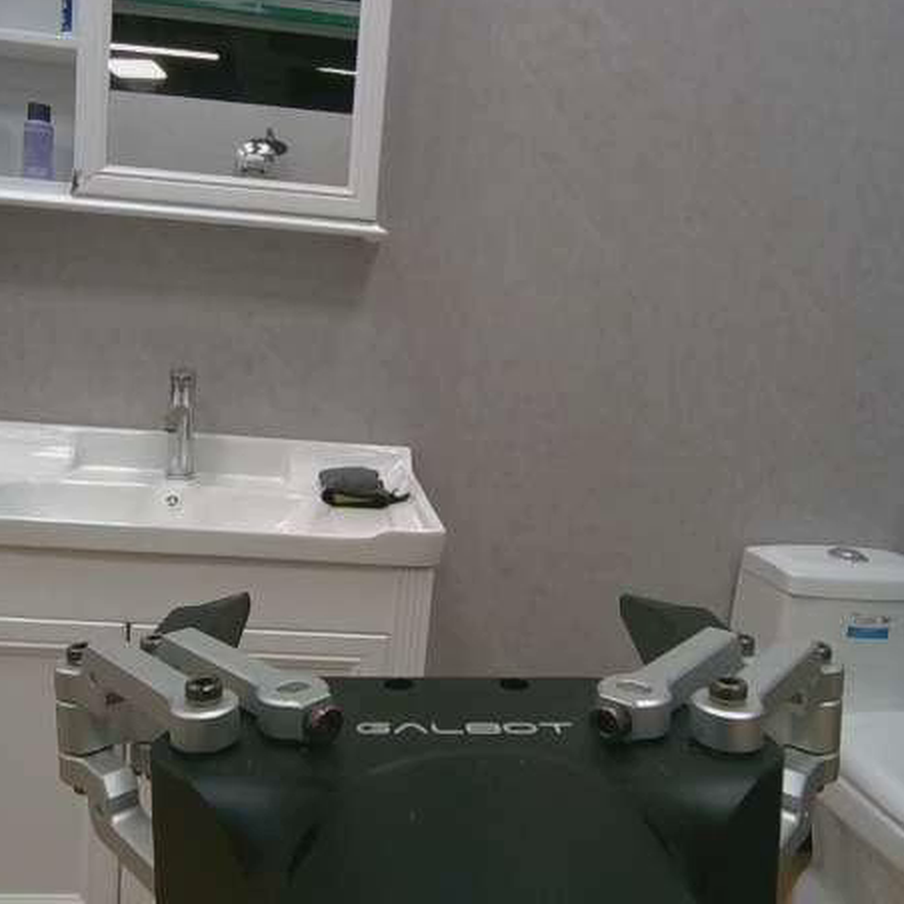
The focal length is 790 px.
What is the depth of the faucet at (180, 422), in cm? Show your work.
Physical size ≈ 18.9 cm
Endpoints: (180, 369), (180, 479)
Size in the image = 479 - 369 = 110 px
Distance from the camera = focal length · physical size / size in the image = 790 · 18.9 / 110 = 135.7 cm
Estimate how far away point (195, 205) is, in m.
1.239
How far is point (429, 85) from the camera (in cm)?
134.1
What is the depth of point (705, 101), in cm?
138.1
